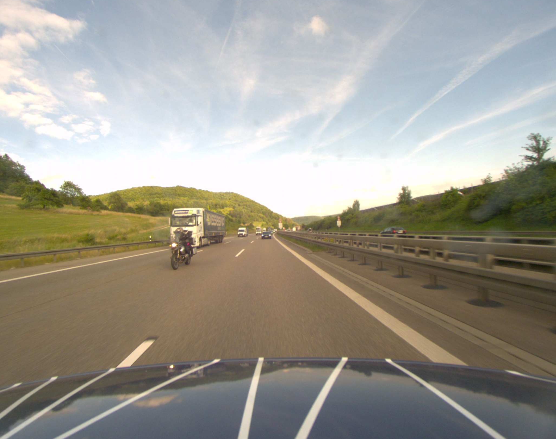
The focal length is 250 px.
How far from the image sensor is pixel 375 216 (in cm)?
6438

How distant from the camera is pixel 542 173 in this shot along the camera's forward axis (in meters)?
28.0

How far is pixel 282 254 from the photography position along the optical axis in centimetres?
1578

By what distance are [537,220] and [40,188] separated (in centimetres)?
9602

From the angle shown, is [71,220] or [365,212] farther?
[365,212]

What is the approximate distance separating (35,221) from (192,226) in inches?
1847

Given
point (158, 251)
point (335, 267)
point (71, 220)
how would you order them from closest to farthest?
point (335, 267), point (158, 251), point (71, 220)

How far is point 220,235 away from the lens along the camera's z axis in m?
33.5

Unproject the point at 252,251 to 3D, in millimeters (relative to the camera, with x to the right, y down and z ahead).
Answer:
(-2147, 2577, 19629)

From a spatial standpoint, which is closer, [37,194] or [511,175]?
[511,175]

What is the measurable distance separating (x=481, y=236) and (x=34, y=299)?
34512 millimetres

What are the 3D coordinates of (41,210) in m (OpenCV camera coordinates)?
(-61.67, -2.24, 60.26)

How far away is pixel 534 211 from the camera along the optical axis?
2569 cm

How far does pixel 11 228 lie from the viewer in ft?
123

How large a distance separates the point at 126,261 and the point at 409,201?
5823 centimetres

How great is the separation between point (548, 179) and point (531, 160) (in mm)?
8725

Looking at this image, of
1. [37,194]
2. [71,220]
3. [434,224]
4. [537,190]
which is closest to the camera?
[537,190]

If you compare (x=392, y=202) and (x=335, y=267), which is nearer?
(x=335, y=267)

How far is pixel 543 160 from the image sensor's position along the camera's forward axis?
2927 cm

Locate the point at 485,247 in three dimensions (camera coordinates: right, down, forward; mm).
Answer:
(4631, 663, 5874)

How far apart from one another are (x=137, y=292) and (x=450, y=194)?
4806 cm

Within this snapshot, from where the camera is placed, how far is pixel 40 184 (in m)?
63.1

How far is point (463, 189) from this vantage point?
46.2 m
